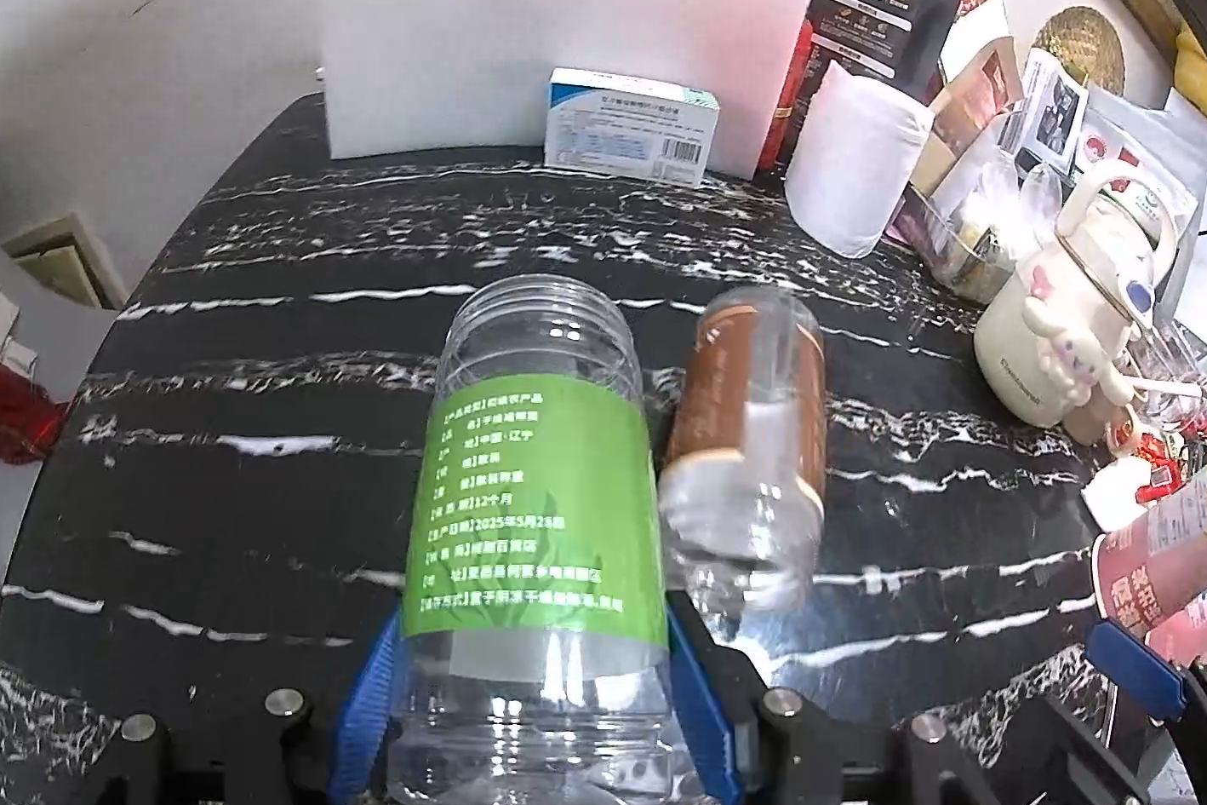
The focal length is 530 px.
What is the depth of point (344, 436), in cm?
21.9
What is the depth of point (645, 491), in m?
0.113
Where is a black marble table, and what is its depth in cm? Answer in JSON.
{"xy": [246, 457], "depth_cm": 21.1}
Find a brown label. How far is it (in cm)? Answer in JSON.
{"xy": [716, 387], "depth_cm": 17.7}
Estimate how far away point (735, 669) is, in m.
0.086
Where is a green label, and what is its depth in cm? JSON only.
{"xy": [537, 505], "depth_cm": 9.9}
